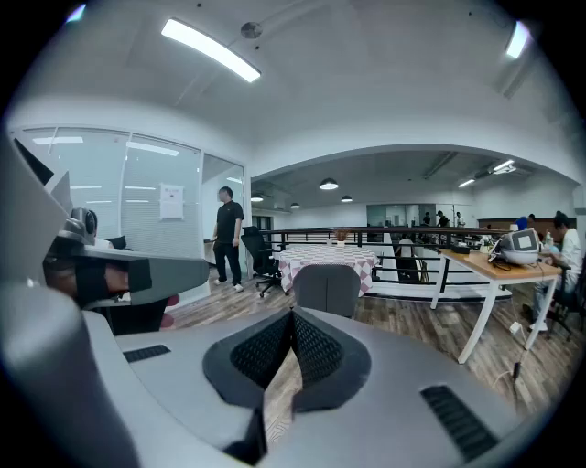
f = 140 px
In three-dimensional space, how far apart are the surface at (x=338, y=260) and the surface at (x=254, y=287), in m? Digits only.

1.78

Find any table and give the pixel. Don't guess: give "unknown" if it isn't shown.

(x=327, y=259)

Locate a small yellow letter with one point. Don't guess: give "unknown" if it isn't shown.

unknown

